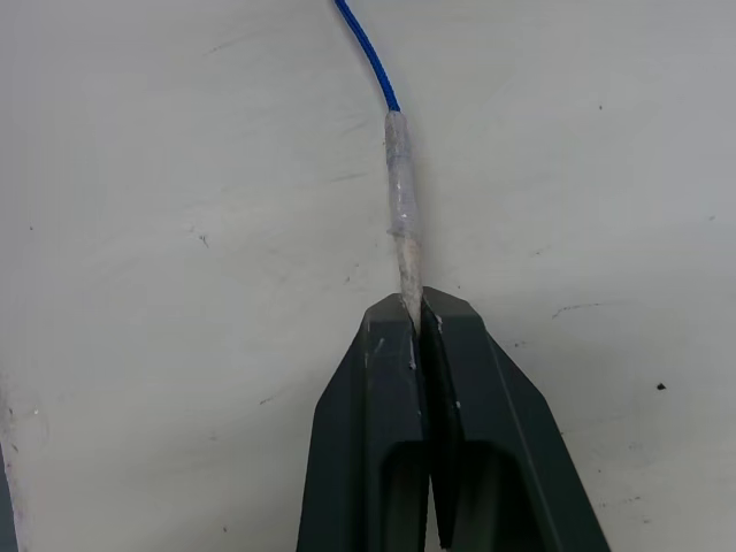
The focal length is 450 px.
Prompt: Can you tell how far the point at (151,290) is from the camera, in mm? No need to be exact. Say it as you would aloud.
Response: one hundred millimetres

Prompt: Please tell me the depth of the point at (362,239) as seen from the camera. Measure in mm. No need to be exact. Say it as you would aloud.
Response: one hundred four millimetres

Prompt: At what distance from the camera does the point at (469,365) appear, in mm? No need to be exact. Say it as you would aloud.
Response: seventy millimetres

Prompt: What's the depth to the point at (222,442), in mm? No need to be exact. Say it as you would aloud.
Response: ninety-two millimetres

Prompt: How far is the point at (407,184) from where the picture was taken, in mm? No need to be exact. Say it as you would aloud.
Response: one hundred five millimetres

